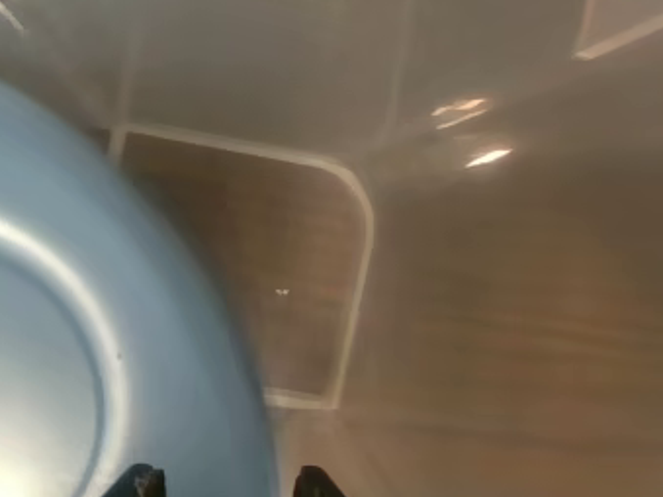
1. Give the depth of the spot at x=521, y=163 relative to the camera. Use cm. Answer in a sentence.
The camera is separated from the spot at x=521, y=163 by 20.0 cm.
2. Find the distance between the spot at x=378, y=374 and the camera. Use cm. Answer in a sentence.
In camera coordinates, the spot at x=378, y=374 has a depth of 19.4 cm.
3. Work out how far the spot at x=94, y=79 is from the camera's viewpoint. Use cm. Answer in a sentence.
The camera sees the spot at x=94, y=79 at a depth of 16.8 cm.
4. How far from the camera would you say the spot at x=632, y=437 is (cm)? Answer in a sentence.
The spot at x=632, y=437 has a depth from the camera of 21.6 cm.
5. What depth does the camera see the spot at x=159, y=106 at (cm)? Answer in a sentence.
The camera sees the spot at x=159, y=106 at a depth of 17.3 cm.
